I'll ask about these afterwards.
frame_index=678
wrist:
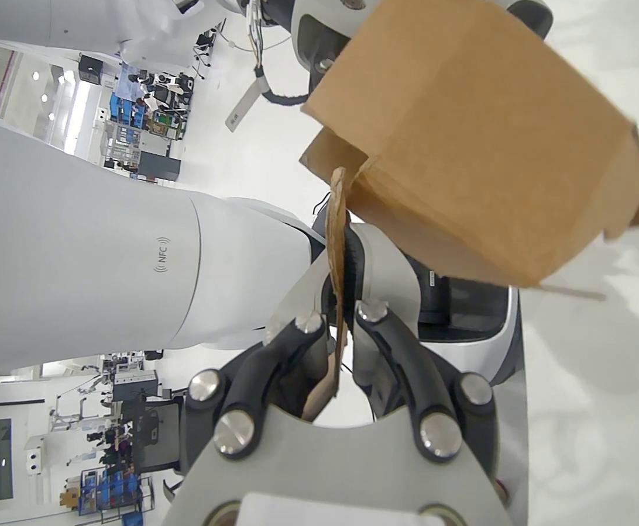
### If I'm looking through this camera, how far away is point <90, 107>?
About 415.8 centimetres from the camera.

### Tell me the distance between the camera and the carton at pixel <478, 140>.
The carton at pixel <478, 140> sits about 9.2 centimetres away.

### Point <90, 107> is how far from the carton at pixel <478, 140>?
Estimated: 594.7 centimetres.

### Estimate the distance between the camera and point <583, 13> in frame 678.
I'd estimate 19.2 centimetres.

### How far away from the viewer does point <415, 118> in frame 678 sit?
Estimated at 9.3 centimetres.

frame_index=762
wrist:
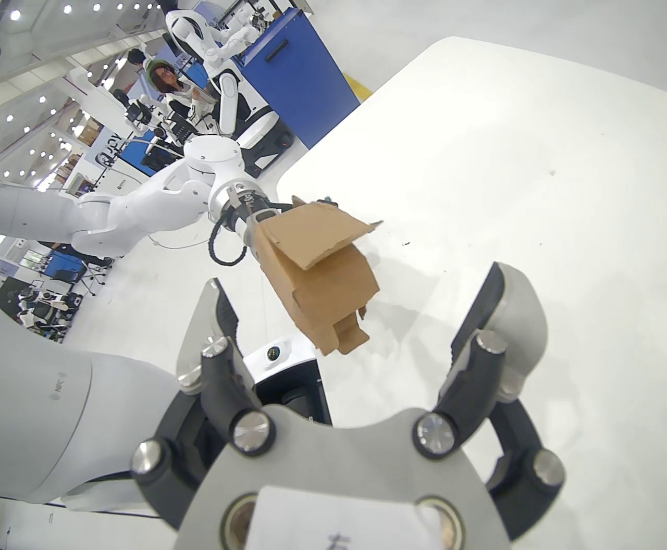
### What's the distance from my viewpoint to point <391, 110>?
57.8 centimetres from the camera.

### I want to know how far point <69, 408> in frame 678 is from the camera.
About 453.3 centimetres from the camera.

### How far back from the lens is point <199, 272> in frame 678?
Somewhere near 33.4 centimetres.

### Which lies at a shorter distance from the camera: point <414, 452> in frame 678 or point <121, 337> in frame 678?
It looks like point <414, 452> in frame 678 is nearer.

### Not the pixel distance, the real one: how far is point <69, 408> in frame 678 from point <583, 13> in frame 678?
Roughly 659.8 centimetres.

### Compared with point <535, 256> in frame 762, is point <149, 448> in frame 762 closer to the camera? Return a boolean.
true

